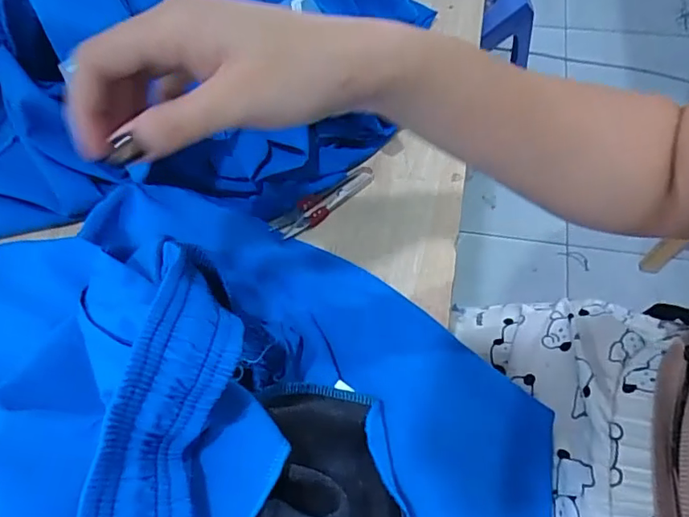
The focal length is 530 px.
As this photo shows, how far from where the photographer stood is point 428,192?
0.467 m

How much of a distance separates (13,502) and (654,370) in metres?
0.390

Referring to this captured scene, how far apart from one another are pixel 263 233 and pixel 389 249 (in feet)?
0.346

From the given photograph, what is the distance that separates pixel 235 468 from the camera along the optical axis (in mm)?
254

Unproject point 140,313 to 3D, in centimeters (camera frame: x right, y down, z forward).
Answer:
(-10.7, 2.9, 27.9)

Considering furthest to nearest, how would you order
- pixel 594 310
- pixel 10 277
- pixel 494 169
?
pixel 594 310 → pixel 10 277 → pixel 494 169

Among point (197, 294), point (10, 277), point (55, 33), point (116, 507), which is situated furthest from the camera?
point (10, 277)

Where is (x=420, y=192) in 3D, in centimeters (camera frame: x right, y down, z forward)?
(6.7, -5.8, 46.9)

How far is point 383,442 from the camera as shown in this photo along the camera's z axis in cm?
31.3

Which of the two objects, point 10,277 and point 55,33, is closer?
point 55,33

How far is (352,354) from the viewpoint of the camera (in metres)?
0.369

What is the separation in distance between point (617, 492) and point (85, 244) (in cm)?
38.4

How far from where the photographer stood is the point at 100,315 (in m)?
0.301

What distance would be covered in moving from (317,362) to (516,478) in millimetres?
144

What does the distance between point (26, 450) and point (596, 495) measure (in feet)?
1.057

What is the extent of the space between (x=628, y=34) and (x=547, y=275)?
88.1cm

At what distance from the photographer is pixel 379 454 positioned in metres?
0.304

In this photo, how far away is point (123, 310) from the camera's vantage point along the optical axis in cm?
28.8

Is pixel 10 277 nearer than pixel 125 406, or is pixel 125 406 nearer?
pixel 125 406

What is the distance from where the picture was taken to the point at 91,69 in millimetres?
221

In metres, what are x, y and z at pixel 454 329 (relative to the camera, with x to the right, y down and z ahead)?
(0.100, 0.064, 0.483)

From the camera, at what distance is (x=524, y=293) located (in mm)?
1296

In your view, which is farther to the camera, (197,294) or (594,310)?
(594,310)
